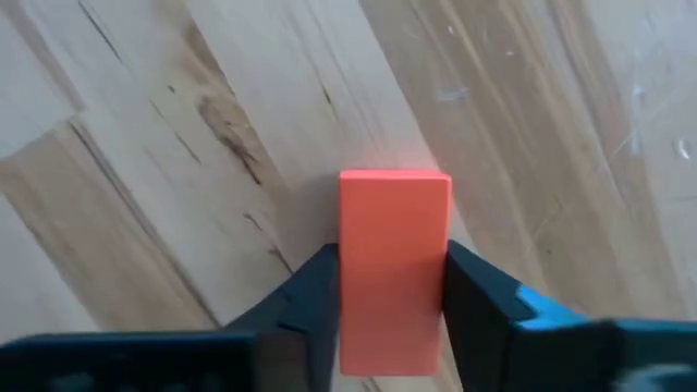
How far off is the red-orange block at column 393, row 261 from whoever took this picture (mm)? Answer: 92
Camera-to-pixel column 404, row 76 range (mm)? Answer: 95
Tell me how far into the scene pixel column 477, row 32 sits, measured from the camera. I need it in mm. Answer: 92
